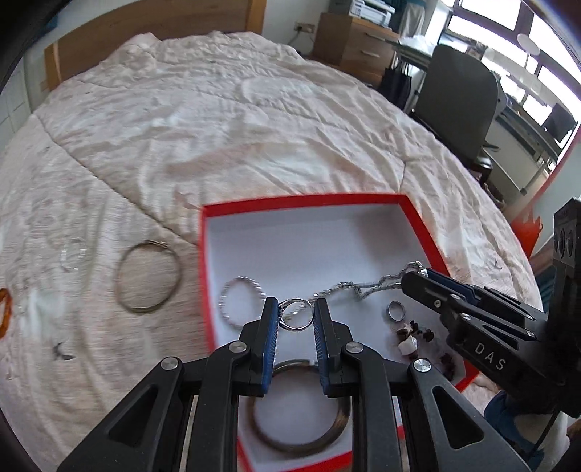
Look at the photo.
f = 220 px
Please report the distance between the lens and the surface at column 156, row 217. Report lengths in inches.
7.5in, roughly.
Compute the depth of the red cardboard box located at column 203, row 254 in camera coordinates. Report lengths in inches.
Around 5.9in.
